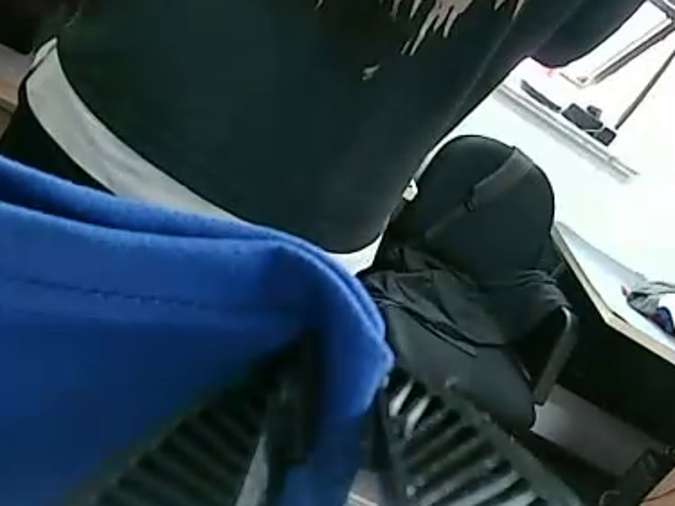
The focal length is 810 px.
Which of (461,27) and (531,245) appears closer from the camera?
(461,27)

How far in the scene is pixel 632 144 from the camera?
2.301 metres

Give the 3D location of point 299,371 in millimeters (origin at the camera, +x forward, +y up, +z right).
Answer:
(124, -18, -6)

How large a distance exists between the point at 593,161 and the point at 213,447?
237.3cm

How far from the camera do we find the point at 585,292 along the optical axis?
1927mm

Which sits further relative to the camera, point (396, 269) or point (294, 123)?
point (396, 269)

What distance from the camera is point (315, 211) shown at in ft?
2.560

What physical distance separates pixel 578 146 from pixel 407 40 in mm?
1771

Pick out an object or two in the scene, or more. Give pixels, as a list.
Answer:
- blue shirt [2, 389]

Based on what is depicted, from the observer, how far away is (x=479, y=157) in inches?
74.13

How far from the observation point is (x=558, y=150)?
2.333 m

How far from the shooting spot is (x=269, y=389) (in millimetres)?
119

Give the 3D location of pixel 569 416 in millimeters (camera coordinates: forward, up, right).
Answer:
(2140, -437, 619)

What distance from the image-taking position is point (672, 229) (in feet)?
7.789

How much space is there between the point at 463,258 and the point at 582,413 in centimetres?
57.0

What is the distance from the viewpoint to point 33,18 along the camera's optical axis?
1.503 m

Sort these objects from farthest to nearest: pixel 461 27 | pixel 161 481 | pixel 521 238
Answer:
pixel 521 238, pixel 461 27, pixel 161 481

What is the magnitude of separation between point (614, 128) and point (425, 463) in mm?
2350
